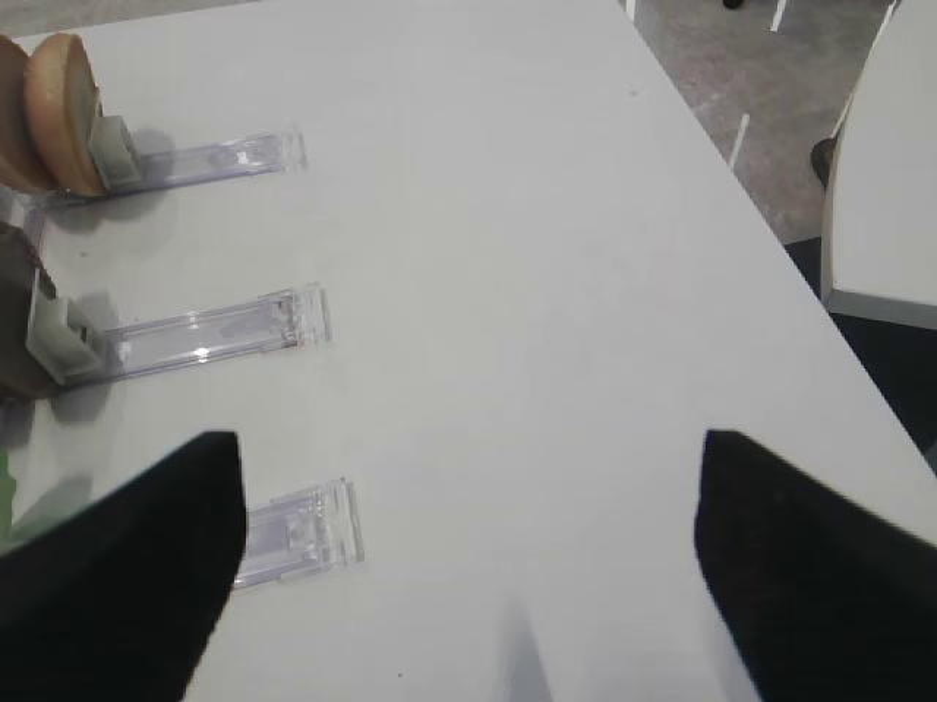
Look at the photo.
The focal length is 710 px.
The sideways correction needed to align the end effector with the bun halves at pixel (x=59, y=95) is 20.6 centimeters left.
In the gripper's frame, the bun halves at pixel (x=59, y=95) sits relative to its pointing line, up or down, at 4.4 centimeters up.
